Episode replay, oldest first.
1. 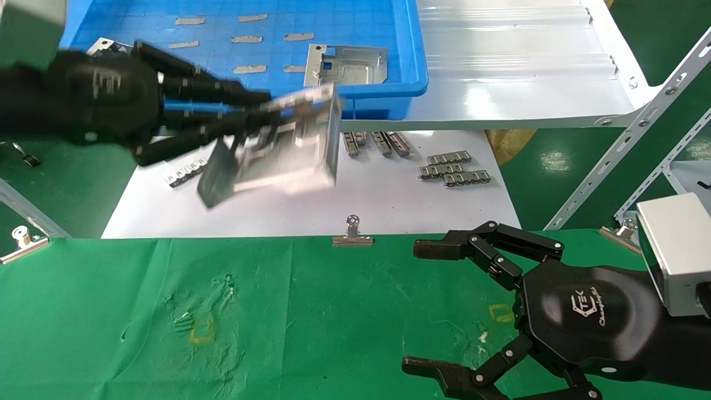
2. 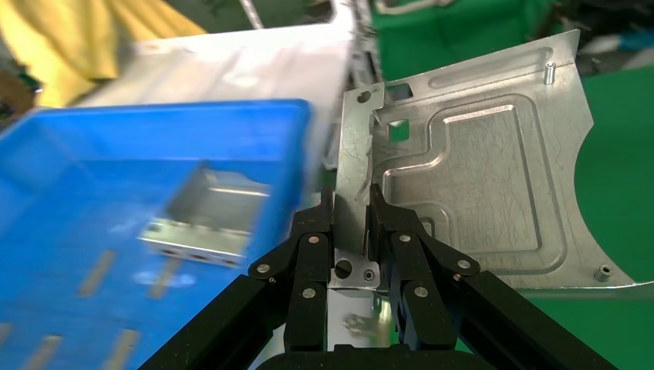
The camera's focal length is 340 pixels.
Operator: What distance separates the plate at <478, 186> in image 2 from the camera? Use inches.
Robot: It's 6.8 in away.
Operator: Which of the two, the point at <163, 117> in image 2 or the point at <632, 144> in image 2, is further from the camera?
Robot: The point at <632, 144> in image 2 is the more distant one.
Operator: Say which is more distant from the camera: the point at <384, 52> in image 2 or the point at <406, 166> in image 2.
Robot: I'd go with the point at <384, 52> in image 2.
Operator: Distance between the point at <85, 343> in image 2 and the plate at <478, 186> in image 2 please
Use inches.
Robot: Looks like 12.7 in.
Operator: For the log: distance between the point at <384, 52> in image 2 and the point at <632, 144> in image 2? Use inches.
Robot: Estimated: 42.1 in.
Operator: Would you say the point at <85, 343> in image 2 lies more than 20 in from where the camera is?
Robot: No.
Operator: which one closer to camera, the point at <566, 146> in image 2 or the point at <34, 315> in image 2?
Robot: The point at <566, 146> in image 2 is closest.
